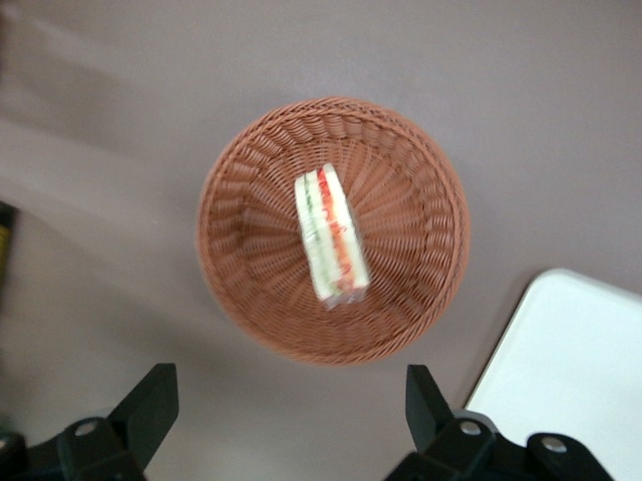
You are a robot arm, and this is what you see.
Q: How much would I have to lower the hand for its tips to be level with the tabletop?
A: roughly 0.316 m
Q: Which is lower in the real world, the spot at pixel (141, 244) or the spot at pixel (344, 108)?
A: the spot at pixel (141, 244)
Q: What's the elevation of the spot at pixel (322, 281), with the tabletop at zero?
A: roughly 0.127 m
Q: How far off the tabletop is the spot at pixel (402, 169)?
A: roughly 0.017 m
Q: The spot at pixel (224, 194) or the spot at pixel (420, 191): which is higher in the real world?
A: the spot at pixel (224, 194)
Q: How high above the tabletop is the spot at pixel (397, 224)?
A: roughly 0.016 m
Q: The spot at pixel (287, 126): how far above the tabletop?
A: roughly 0.044 m
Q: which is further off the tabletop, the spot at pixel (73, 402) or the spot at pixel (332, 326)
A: the spot at pixel (332, 326)
